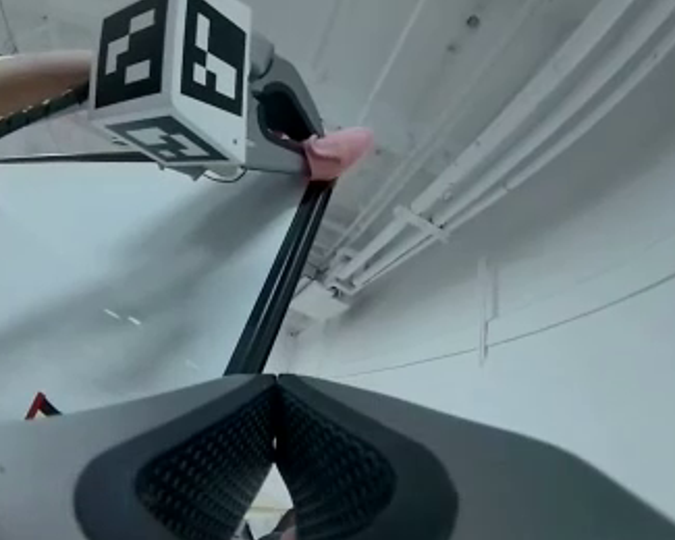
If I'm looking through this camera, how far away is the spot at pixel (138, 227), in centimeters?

Maybe 28.4 cm.

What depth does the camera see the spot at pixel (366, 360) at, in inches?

It's 113.7 in away.

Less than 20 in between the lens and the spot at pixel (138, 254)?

Yes.

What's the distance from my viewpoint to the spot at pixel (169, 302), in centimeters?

The spot at pixel (169, 302) sits about 23.4 cm away.

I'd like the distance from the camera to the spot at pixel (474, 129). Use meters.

Close to 2.102 m.

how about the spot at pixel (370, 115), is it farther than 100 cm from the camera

Yes.

